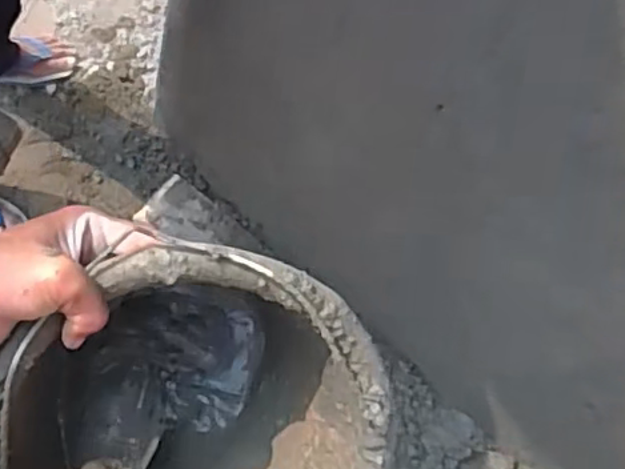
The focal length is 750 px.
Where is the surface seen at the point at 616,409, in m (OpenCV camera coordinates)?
(0.376, 0.233, 1.120)

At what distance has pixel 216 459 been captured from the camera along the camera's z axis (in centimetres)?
56.8

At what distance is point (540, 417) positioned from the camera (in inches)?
50.05

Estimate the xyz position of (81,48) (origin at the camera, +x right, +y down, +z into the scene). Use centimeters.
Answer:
(-48.3, -39.2, 152.7)

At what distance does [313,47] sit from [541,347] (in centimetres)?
51.6

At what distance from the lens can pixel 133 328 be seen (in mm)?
546

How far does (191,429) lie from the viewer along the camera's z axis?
586mm

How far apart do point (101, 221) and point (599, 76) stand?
0.487 m

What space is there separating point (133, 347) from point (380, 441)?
183 millimetres

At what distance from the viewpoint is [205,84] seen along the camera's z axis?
46.56 inches

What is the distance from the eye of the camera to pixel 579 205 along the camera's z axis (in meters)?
0.860

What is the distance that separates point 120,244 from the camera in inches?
15.96

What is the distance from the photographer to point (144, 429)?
51.1 cm

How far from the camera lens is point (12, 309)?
366 mm

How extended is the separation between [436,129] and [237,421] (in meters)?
0.461

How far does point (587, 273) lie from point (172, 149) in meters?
0.800

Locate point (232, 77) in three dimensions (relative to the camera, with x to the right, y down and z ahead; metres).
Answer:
(-0.126, -0.233, 1.142)
